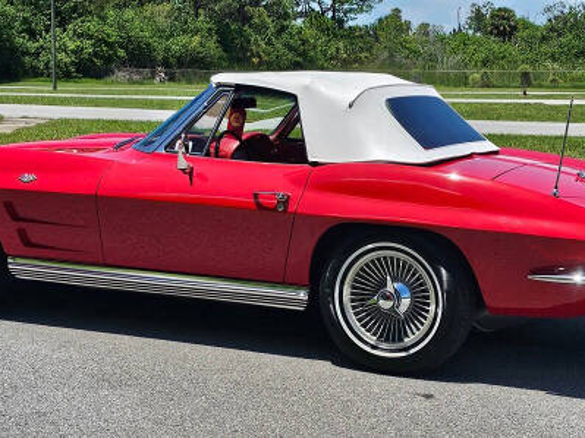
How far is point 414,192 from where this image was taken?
5.00 meters

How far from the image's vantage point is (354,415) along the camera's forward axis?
4.59 meters

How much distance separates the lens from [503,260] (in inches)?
190

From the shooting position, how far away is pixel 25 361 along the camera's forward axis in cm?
535

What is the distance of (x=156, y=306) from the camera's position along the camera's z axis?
21.6ft

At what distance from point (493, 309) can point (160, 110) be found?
76.7ft

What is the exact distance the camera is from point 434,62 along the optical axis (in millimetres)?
60140

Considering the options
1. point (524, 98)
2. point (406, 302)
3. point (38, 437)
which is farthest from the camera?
point (524, 98)

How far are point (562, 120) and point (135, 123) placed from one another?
9.18 meters

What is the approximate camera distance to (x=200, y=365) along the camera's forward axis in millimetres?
5317

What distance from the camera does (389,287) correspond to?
507 cm

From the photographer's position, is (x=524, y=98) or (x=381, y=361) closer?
(x=381, y=361)

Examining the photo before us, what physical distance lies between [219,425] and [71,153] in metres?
2.18

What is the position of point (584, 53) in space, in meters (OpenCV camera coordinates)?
(18.90, -10.73, 69.71)

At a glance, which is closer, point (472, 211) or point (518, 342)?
point (472, 211)

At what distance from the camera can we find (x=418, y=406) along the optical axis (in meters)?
4.72

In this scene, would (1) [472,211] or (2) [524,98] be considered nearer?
(1) [472,211]

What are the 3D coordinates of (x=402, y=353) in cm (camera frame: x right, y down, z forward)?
(52, 64, 508)

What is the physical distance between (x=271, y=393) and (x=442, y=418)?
31.3 inches

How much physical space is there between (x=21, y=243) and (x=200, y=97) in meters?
1.29

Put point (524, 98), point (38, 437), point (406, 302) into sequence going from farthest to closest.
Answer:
point (524, 98), point (406, 302), point (38, 437)

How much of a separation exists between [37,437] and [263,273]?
4.98 feet

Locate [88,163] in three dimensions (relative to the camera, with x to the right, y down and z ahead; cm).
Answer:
(-109, -30, 576)
